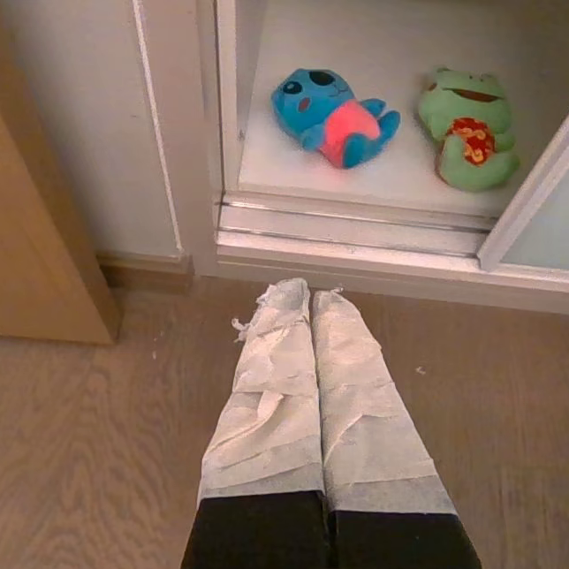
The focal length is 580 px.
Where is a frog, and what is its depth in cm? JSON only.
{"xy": [463, 102], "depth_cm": 79.2}
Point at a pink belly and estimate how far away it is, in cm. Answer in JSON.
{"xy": [349, 120], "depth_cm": 77.8}
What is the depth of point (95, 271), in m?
0.663
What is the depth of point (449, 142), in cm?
78.2
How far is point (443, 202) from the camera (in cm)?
81.9
